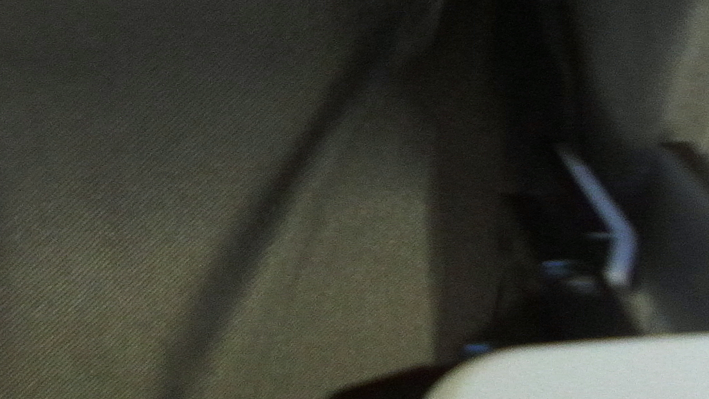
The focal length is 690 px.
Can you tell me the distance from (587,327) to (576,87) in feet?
0.22

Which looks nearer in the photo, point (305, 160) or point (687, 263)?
point (687, 263)

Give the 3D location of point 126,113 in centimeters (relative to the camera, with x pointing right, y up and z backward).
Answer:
(-5.0, 1.9, -14.8)

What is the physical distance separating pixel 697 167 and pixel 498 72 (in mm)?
51

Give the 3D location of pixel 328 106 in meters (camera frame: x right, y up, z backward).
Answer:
(-0.006, 0.022, -0.163)

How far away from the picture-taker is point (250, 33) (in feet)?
0.49

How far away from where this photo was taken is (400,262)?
18.3 cm

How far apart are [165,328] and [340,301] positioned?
0.04 meters

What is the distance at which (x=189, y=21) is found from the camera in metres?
0.14

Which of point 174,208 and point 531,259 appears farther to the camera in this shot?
point 174,208

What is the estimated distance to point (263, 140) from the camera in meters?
0.16

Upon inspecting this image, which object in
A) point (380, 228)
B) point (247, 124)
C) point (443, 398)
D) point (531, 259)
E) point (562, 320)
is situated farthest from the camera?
point (380, 228)

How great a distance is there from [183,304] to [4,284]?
4.1cm

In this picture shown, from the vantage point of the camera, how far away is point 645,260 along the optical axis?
0.472ft

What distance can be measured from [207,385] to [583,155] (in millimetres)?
108

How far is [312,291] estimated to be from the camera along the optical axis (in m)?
0.18

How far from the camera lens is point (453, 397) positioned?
74mm

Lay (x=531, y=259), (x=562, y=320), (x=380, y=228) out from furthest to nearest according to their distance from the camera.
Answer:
1. (x=380, y=228)
2. (x=531, y=259)
3. (x=562, y=320)

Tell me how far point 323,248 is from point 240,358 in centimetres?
3.6

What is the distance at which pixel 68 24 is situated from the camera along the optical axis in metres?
0.14

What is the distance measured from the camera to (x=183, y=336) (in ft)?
0.56

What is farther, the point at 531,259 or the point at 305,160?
the point at 305,160

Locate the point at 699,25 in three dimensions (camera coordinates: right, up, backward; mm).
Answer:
(69, 35, -142)
